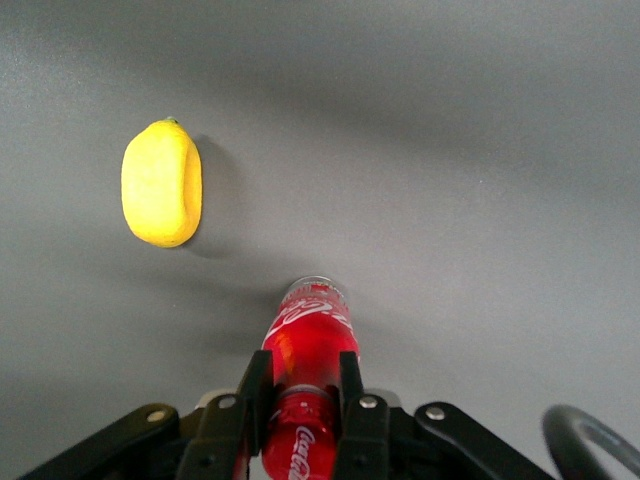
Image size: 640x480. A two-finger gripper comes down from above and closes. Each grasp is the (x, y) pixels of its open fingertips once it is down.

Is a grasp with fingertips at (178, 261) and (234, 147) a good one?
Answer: No

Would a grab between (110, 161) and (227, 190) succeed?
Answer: Yes

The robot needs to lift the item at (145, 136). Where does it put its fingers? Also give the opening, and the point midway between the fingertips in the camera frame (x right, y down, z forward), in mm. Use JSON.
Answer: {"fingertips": [[128, 234], [207, 134]], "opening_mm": 90, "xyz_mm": [-110, -39, 268]}

